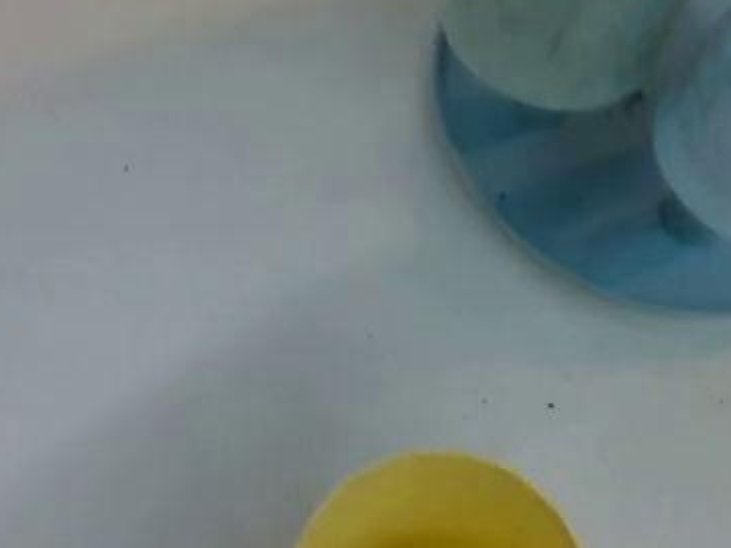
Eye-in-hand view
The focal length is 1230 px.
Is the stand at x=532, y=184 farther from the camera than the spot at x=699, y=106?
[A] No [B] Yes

B

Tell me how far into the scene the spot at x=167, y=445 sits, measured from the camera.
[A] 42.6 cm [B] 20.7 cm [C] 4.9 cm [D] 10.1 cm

A

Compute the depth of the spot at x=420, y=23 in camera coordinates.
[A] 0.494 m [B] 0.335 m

A

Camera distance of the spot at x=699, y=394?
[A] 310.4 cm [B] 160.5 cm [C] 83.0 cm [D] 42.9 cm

D

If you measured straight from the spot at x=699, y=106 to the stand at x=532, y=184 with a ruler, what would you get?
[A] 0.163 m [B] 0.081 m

B

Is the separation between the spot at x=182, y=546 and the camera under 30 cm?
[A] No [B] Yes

A

